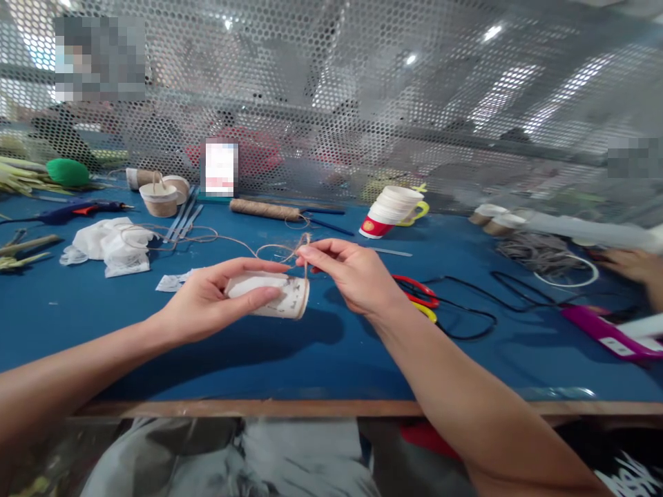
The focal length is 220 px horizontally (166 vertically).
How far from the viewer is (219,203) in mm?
485

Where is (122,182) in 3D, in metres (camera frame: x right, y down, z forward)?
(-0.526, -0.228, 0.429)

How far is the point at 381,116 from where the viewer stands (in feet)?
8.711

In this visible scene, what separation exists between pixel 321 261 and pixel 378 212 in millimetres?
322

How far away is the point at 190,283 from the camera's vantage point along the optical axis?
0.499ft

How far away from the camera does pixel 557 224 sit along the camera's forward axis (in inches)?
33.66

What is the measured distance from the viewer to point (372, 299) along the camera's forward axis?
0.697 feet

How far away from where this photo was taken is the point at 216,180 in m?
0.519

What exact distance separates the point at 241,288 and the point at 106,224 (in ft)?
1.039

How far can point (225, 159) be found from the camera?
0.509m

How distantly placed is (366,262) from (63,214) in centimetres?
50.2

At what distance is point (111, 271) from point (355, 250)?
325 millimetres

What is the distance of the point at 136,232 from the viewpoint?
0.880ft

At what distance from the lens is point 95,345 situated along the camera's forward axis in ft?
0.411

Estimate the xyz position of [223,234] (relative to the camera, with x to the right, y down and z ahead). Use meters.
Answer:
(-0.206, -0.035, 0.387)

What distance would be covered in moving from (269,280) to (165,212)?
35.6cm

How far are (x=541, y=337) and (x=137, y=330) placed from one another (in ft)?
1.762

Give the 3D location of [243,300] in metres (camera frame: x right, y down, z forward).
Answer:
(-0.068, 0.055, 0.163)
